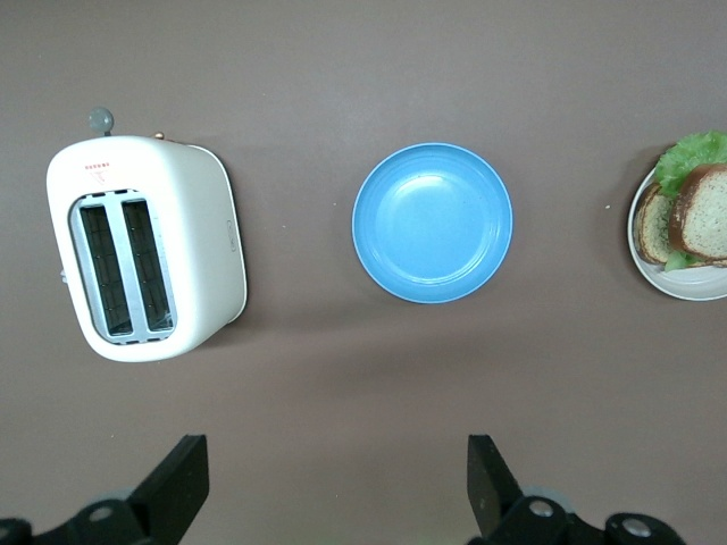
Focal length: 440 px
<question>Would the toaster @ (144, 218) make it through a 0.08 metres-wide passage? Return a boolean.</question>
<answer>False</answer>
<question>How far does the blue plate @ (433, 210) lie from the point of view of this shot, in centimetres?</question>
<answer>55.9</answer>
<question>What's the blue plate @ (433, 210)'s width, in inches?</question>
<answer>7.8</answer>
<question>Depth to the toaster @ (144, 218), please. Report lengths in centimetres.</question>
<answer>43.6</answer>
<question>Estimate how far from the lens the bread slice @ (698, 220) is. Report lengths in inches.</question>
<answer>19.4</answer>
